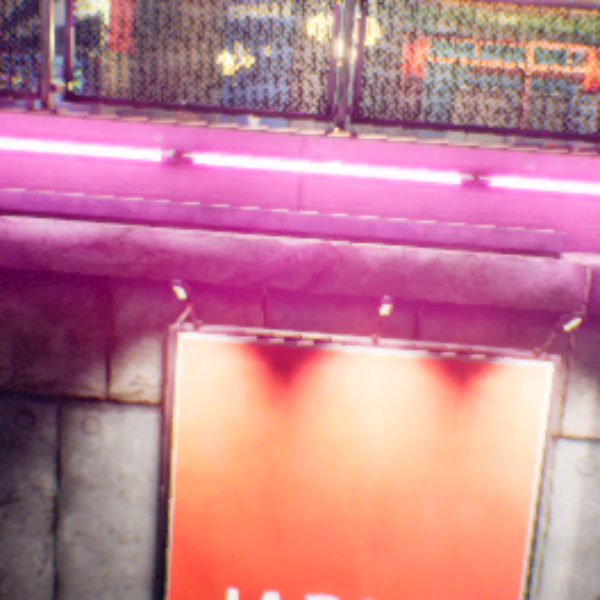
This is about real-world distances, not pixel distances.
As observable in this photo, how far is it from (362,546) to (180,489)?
1.38m

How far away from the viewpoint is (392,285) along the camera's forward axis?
5.47 metres

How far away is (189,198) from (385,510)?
2.82 meters

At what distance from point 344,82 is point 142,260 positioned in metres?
2.19

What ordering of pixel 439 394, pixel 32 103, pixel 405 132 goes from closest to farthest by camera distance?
1. pixel 439 394
2. pixel 405 132
3. pixel 32 103

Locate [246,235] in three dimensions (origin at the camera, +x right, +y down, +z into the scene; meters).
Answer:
(-0.39, -0.51, 5.46)

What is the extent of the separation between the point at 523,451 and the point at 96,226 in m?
3.51

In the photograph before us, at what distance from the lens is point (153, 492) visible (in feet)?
20.5

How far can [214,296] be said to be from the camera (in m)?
5.75

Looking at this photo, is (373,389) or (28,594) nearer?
(373,389)

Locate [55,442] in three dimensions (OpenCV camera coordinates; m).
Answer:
(-1.98, 1.11, 6.20)

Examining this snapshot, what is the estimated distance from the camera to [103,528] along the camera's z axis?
6364 millimetres

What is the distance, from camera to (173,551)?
5.61m

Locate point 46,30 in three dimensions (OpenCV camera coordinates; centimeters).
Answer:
(-211, -226, 590)

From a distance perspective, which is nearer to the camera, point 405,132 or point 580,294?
point 580,294

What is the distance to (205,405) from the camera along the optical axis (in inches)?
209

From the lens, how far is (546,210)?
577 cm

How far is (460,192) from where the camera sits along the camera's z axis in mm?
5773

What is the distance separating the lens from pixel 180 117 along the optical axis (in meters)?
20.5

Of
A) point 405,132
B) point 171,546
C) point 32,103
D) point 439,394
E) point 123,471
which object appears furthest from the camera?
point 32,103

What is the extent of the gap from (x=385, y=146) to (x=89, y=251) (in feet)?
7.97

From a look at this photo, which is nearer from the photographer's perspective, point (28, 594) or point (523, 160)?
point (523, 160)

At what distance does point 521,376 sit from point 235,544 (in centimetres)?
240
